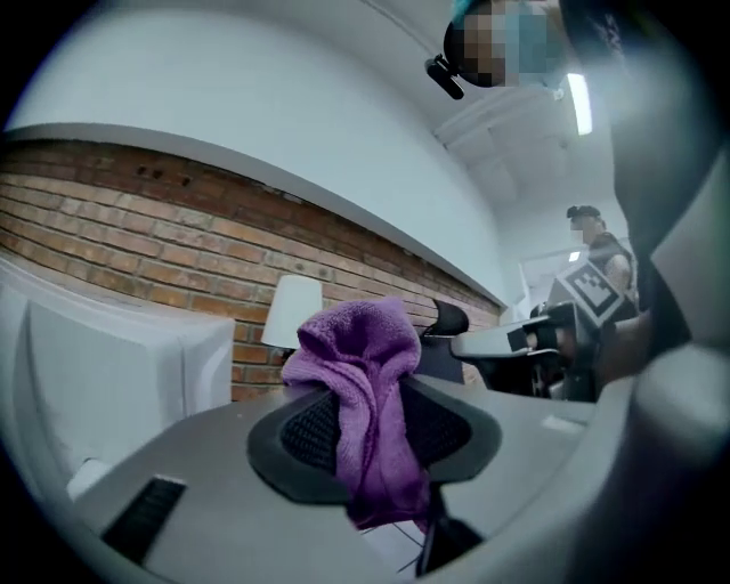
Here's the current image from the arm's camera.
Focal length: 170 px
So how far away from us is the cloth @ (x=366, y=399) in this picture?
8.8 cm
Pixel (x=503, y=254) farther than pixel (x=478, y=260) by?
87.0 cm
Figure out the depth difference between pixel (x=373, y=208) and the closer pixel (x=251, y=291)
14.8 cm
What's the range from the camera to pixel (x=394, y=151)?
75.1 cm
